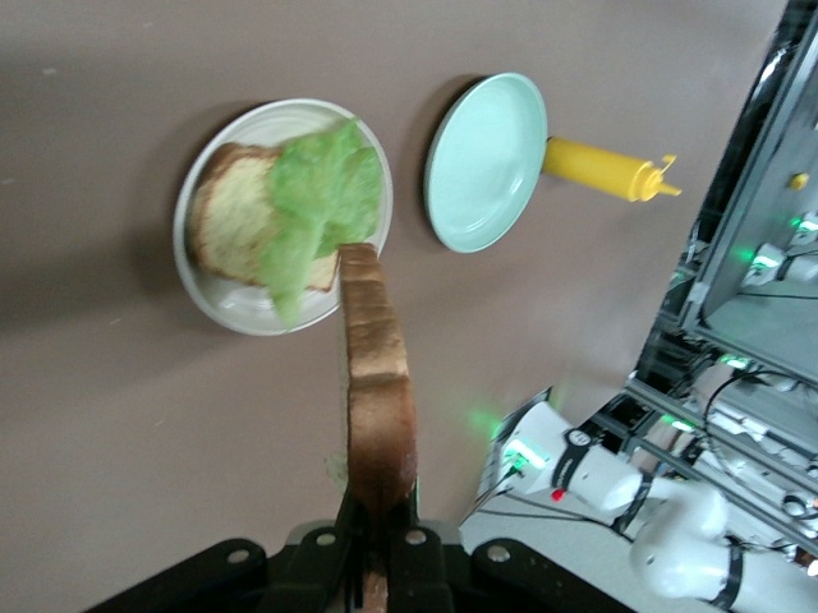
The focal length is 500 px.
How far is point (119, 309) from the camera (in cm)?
36.5
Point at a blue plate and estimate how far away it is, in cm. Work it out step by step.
Position in the image: (483, 165)
Endpoints: (455, 250), (514, 73)
Span in the image = √((514 − 455)² + (250 − 73)²) = 187 px
True span ≈ 20.4 cm
Distance from the camera = focal length × true span ÷ span in the image = 500 × 20.4 ÷ 187 = 54.5 cm
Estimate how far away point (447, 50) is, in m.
0.48
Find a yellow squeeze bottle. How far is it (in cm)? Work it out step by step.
Position in the image: (620, 175)
Endpoints: (545, 161), (662, 180)
Span in the image = √((662 − 545)² + (180 − 161)²) = 119 px
True span ≈ 14.7 cm
Distance from the camera = focal length × true span ÷ span in the image = 500 × 14.7 ÷ 119 = 61.8 cm
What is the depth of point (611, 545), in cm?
115.1
